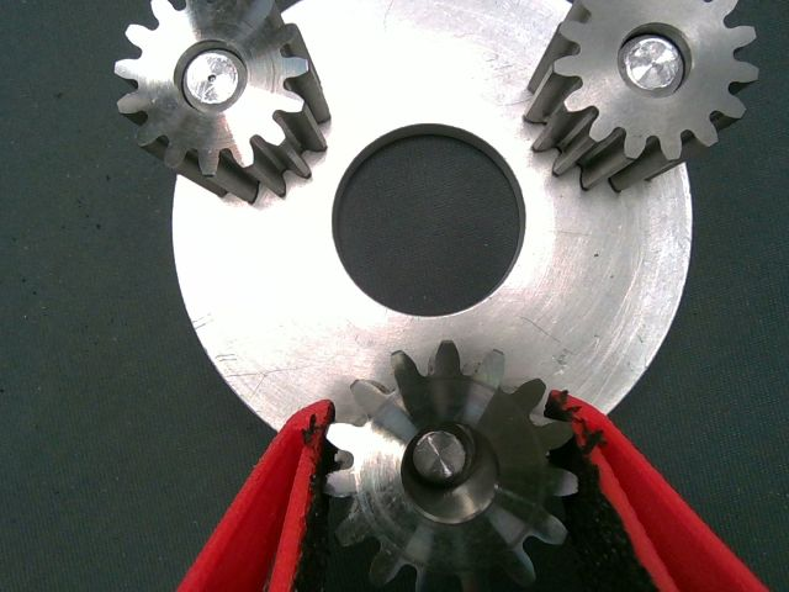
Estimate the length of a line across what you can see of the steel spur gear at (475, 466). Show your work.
Real size ≈ 3.4 cm
Edges: (350, 466), (551, 466)
Size in the image = 551 − 350 = 201 px
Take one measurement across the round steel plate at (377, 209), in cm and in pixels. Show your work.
Real size ≈ 13.9 cm
Edges: (174, 221), (689, 192)
Size in the image = √((689 − 174)² + (221 − 192)²) = 516 px
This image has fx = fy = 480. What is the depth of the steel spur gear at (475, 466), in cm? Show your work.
Distance from the camera = focal length × real size / size in the image = 480 × 3.4 / 201 = 8.1 cm
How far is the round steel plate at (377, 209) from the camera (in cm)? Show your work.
Distance from the camera = focal length × real size / size in the image = 480 × 13.9 / 516 = 12.9 cm
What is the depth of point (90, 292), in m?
0.135
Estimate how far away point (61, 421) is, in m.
0.133
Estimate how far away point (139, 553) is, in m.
0.131
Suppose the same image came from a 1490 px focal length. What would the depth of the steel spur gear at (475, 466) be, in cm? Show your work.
Distance from the camera = focal length × real size / size in the image = 1490 × 3.4 / 201 = 25.2 cm
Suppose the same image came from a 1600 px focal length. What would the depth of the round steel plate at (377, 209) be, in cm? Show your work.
Distance from the camera = focal length × real size / size in the image = 1600 × 13.9 / 516 = 43.1 cm
